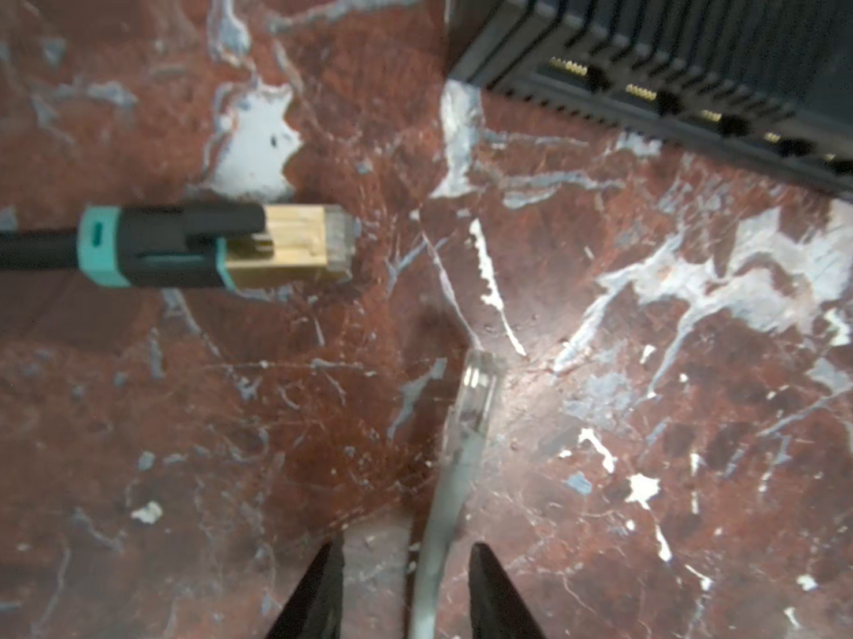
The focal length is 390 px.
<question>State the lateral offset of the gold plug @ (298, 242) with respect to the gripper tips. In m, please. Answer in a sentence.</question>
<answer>I need to move sideways to line up with the gold plug @ (298, 242), and the move is 0.02 metres to the left.</answer>
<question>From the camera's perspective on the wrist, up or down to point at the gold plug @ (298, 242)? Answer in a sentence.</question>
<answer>To point straight at the gold plug @ (298, 242), the robot's hand shifts in its camera picture up.</answer>
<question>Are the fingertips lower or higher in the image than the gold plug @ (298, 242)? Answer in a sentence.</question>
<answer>In the image, the fingertips appear lower than the gold plug @ (298, 242).</answer>
